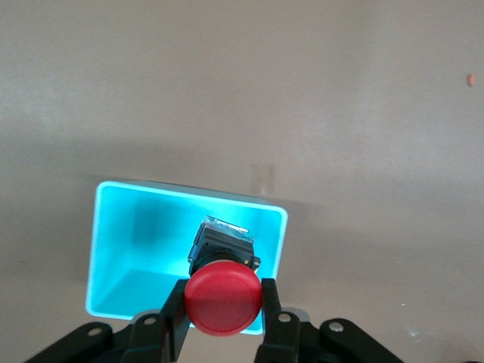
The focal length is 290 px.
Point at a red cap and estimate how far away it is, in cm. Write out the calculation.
Position in the image: (224, 291)
Edges: (184, 298), (261, 298)
Span in the image = 261 - 184 = 77 px
Real span ≈ 3.6 cm
Depth = focal length × real span / span in the image = 290 × 3.6 / 77 = 13.6 cm
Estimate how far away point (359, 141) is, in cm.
28.7
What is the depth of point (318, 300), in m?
0.309
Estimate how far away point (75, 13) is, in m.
0.256
